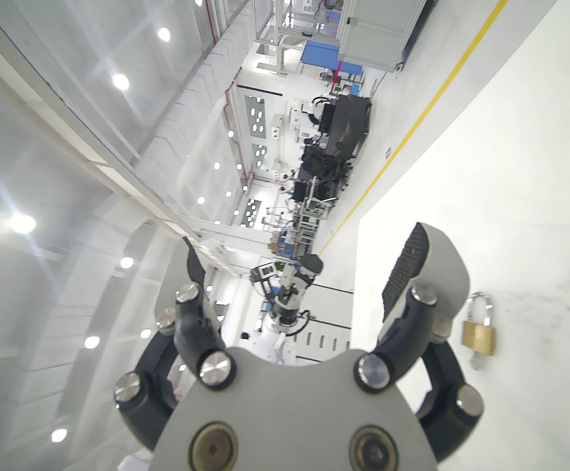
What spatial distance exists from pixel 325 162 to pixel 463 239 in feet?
14.887

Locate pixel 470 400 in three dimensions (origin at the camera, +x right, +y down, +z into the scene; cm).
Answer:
(5.7, 5.5, 6.0)

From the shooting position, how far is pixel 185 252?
10.4cm

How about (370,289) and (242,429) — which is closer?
(242,429)

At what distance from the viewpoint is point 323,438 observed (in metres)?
0.045

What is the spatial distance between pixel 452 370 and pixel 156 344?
108 millimetres

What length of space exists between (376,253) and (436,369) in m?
0.611

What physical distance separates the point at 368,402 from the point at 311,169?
190.17 inches

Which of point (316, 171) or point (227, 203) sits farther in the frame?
point (227, 203)

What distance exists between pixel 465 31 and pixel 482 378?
2.364 m

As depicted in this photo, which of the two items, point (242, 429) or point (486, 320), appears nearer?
point (242, 429)

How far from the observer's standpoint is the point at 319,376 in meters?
0.056

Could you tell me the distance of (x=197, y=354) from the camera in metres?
0.063

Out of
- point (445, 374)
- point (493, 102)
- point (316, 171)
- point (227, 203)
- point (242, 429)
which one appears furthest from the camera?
point (227, 203)

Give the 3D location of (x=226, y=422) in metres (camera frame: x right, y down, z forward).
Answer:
(-0.015, 0.047, 0.048)

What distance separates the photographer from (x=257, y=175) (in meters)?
6.398

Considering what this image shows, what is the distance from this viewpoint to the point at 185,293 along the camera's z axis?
0.082m

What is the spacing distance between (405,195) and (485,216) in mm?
256

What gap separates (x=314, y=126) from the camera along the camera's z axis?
411.5 centimetres

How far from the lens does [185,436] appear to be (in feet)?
0.148

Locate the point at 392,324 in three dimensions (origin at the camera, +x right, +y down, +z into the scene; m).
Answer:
(0.036, 0.034, 0.072)

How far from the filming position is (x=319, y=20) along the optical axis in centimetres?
245.0

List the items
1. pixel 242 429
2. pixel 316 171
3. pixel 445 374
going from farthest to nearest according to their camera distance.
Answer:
pixel 316 171 → pixel 445 374 → pixel 242 429
